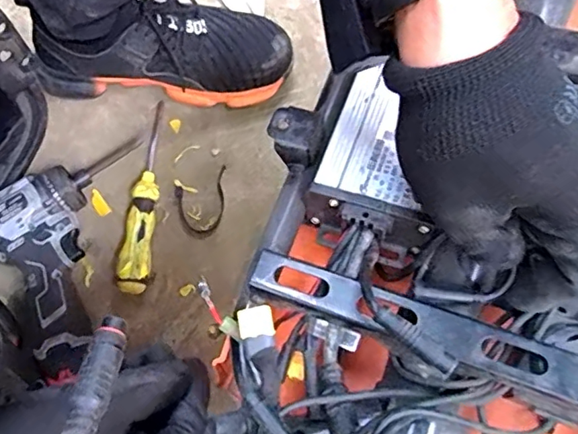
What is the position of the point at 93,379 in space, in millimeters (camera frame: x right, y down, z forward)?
(-74, 62, 196)

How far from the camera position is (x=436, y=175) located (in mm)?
221

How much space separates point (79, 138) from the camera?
55.8 centimetres

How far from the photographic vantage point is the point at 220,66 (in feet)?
1.719

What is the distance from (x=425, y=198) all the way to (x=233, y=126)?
36.7 centimetres

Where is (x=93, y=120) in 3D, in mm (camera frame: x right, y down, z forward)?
(-214, -105, 565)

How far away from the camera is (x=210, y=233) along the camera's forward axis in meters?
0.529

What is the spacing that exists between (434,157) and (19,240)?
0.407 meters

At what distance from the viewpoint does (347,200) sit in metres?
0.287

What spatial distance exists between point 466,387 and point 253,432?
0.105 metres

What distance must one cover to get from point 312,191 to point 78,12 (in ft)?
0.876

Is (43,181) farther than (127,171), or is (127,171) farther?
(127,171)

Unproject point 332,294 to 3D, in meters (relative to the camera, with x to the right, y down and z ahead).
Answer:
(0.022, 0.039, 0.272)

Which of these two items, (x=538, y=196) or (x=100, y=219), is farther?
(x=100, y=219)

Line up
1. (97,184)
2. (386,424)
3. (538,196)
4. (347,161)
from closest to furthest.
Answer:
(538,196) < (386,424) < (347,161) < (97,184)

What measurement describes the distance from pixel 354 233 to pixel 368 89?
0.294 ft

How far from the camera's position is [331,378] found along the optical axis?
26.9cm

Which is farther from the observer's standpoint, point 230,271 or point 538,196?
point 230,271

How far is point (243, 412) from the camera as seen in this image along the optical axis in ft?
0.824

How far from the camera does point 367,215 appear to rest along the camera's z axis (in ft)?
0.934

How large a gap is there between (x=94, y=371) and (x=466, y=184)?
0.162 m

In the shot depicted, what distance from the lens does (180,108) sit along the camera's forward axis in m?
0.571

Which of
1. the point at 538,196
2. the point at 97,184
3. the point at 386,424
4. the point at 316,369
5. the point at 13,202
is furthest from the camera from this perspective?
the point at 97,184
